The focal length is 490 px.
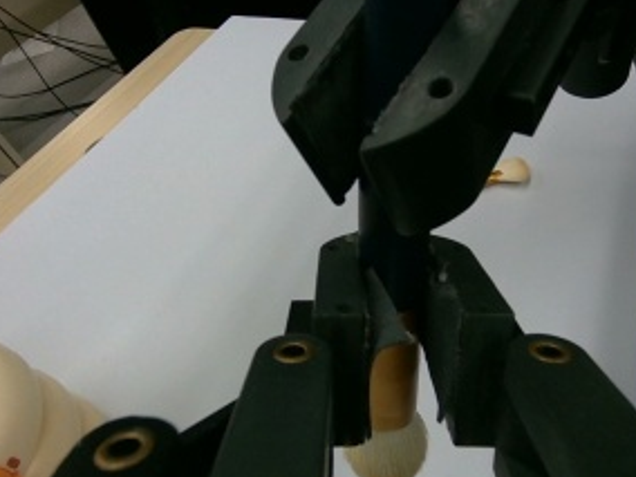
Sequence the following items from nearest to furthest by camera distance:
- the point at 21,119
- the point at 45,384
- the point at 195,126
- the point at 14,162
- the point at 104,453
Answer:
the point at 104,453, the point at 45,384, the point at 195,126, the point at 14,162, the point at 21,119

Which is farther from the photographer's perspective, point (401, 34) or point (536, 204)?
point (536, 204)

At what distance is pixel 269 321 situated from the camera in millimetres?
327

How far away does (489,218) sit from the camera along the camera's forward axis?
341 millimetres

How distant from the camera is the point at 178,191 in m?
0.434

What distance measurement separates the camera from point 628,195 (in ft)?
1.078

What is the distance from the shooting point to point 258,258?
36.5cm

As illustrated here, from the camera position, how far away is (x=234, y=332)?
32.7 cm

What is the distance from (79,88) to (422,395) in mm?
2087

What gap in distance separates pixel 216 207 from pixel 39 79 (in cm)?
208.9

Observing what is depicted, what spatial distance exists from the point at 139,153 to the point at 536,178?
1.187 ft

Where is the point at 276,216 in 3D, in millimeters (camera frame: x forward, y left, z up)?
(389, 32, 18)

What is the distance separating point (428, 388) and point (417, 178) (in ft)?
0.772

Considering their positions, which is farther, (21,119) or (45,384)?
(21,119)

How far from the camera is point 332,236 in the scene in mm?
364

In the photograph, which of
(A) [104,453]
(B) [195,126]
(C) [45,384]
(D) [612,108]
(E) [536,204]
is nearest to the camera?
(A) [104,453]

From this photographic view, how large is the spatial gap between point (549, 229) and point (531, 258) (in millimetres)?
29

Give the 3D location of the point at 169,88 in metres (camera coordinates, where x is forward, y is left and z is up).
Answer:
(0.553, 0.164, 0.167)

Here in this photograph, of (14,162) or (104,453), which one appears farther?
(14,162)

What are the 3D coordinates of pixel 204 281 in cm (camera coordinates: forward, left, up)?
(36.1, 8.2, -3.1)

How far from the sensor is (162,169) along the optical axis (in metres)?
0.459

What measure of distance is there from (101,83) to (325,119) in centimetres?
215.8

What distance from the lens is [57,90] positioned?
6.565ft
